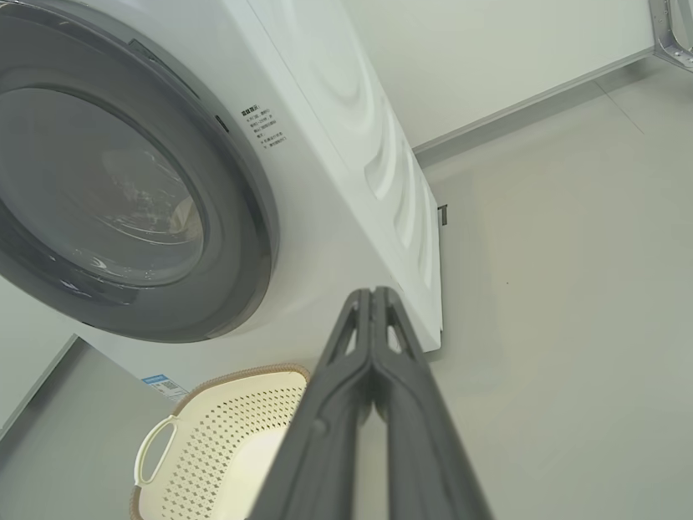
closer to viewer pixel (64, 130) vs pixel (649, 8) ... pixel (64, 130)
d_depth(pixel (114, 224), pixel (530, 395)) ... 11.7 cm
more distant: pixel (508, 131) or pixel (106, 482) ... pixel (508, 131)
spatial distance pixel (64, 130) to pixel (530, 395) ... 68.4 cm
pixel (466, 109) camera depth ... 103.6 cm
